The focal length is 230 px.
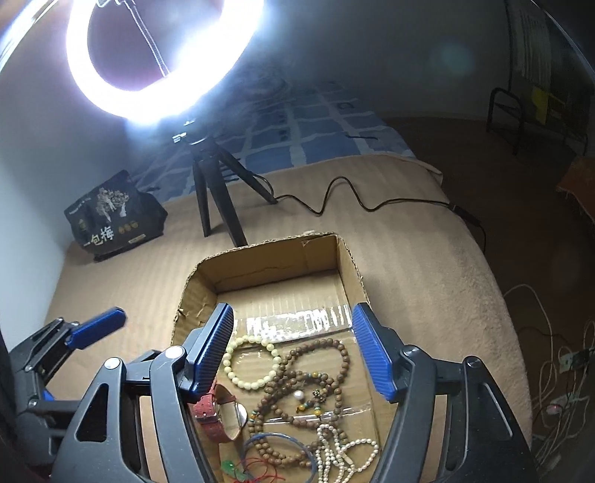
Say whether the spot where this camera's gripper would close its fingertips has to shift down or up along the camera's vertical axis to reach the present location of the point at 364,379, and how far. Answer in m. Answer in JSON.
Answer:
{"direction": "down", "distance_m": 0.087}

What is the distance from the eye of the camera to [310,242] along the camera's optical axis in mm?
233

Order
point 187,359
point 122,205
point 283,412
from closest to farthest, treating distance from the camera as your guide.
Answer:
point 187,359
point 283,412
point 122,205

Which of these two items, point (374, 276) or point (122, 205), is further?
point (122, 205)

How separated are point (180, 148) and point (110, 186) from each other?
1.796 ft

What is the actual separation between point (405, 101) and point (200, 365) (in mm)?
1724

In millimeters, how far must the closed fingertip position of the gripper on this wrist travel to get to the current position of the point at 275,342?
113

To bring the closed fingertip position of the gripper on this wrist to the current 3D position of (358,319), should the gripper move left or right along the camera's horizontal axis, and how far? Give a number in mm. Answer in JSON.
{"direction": "right", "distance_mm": 32}

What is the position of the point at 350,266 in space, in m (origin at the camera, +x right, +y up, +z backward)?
(0.053, -0.017, -0.204)

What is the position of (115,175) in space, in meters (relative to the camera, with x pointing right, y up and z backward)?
(-0.318, 0.129, -0.306)

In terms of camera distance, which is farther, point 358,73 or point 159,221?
point 358,73

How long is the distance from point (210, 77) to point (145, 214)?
0.985 ft

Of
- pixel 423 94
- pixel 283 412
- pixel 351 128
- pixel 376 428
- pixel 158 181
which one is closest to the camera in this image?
pixel 376 428

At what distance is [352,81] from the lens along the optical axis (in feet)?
3.70

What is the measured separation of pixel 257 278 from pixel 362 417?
19.0 centimetres

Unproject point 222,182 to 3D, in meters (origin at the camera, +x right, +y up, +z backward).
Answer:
(-0.084, 0.078, -0.260)

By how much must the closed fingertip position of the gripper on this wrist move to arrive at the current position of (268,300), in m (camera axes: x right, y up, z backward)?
(-0.029, -0.025, -0.128)

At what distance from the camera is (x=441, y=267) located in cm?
23.8

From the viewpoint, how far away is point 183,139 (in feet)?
0.73

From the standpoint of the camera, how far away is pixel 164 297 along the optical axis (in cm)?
30.1

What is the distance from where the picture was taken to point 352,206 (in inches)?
13.11

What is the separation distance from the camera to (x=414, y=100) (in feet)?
3.85

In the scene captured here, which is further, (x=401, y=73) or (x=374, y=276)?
(x=401, y=73)

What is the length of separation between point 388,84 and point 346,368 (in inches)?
63.01

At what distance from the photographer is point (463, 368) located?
0.06 metres

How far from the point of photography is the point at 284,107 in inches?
31.21

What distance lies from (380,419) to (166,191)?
0.65 meters
